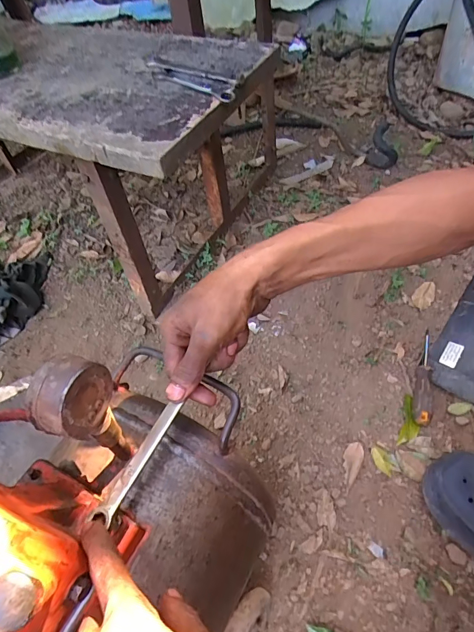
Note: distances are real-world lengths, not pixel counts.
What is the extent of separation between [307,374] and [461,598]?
1.195ft

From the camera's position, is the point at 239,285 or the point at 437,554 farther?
the point at 437,554

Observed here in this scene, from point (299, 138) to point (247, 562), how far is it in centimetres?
115.2

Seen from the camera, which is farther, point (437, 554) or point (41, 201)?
point (41, 201)

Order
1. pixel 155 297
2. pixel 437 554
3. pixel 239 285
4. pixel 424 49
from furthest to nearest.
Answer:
pixel 424 49, pixel 155 297, pixel 437 554, pixel 239 285

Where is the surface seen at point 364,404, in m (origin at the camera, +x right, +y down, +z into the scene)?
(0.213, 0.148, 0.672)

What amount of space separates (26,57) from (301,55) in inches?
38.67

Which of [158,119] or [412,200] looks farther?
[158,119]

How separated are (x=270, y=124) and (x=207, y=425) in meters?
0.745

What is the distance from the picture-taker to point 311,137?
1.196 metres

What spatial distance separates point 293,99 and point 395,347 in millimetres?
971

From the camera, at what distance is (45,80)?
1.791 ft

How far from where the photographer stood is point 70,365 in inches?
10.12

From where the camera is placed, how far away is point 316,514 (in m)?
0.574

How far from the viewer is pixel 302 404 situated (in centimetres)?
68.3

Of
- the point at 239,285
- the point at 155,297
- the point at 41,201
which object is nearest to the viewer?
the point at 239,285

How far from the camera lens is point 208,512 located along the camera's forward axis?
340 millimetres

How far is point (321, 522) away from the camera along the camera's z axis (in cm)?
56.6

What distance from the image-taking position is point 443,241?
1.151 ft

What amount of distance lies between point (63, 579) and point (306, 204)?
35.35 inches

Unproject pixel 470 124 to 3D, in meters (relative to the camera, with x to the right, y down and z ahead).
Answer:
(0.655, -0.538, 1.124)

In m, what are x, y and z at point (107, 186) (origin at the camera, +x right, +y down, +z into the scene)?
(-0.186, -0.187, 0.577)

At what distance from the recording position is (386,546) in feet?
1.780
